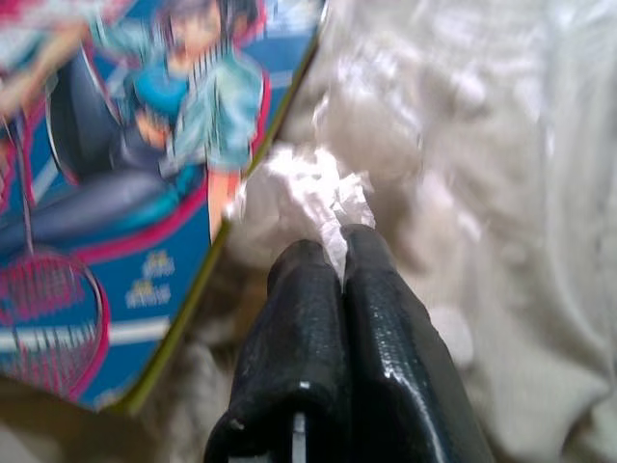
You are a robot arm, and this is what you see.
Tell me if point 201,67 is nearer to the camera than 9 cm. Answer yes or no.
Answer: No
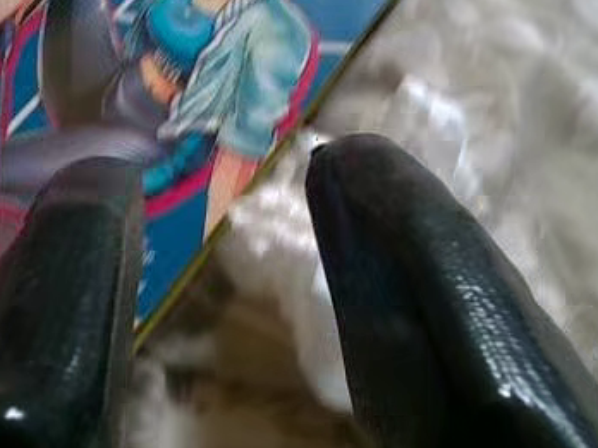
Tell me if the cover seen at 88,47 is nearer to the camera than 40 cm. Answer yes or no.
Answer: Yes
